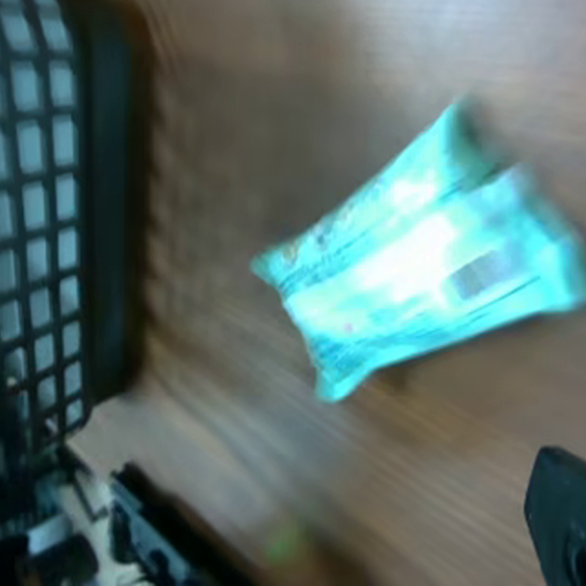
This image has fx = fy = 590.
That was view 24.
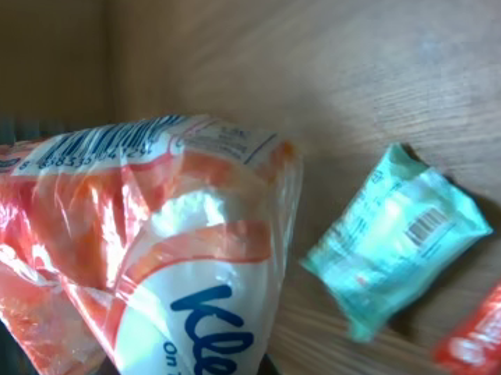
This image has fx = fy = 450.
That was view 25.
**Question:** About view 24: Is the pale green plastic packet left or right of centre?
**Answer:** Right.

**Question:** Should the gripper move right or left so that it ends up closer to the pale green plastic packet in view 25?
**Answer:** Right.

